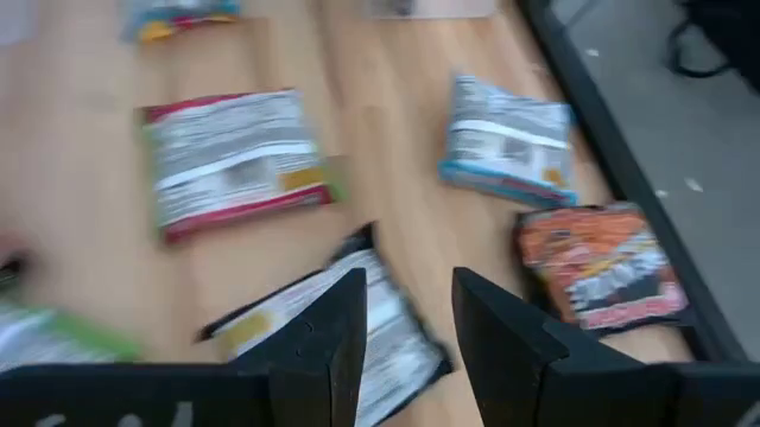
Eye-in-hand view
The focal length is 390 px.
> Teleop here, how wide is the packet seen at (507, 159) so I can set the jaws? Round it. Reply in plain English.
5 inches or so.
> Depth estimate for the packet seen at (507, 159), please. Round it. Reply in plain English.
The camera is 13 inches from the packet seen at (507, 159).
